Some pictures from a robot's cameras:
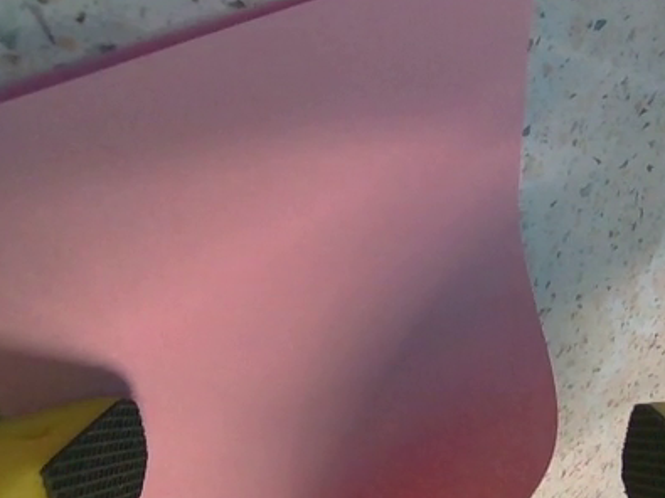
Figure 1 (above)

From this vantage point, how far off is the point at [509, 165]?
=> 125 millimeters
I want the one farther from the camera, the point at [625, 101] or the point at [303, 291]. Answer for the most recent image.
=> the point at [625, 101]
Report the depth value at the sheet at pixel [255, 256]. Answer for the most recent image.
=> 98 millimeters
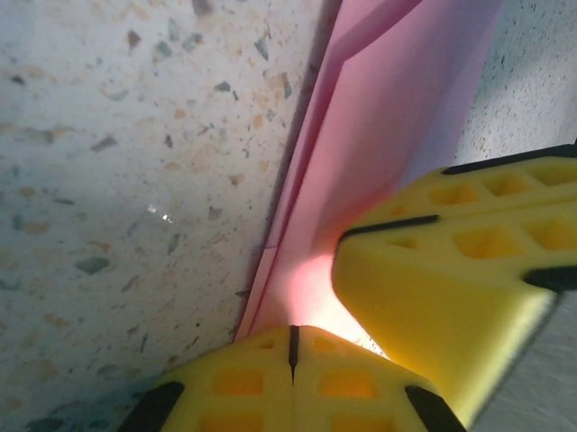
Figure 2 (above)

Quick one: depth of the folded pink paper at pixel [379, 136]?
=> 96 millimeters
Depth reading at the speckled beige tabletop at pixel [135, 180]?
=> 51 millimeters
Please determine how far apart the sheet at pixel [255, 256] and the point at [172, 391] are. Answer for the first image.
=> 23 millimeters
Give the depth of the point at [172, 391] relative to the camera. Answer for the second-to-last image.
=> 101 millimeters
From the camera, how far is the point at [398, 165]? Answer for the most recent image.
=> 109 millimeters
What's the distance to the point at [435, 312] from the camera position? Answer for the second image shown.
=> 63 millimeters
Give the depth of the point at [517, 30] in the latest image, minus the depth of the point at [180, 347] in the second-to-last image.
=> 54 millimeters
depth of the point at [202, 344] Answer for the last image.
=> 73 millimeters
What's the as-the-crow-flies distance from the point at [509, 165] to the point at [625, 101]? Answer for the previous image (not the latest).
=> 38 millimeters
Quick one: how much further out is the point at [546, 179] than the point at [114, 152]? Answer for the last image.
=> 37 millimeters
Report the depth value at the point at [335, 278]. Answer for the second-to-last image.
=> 110 millimeters
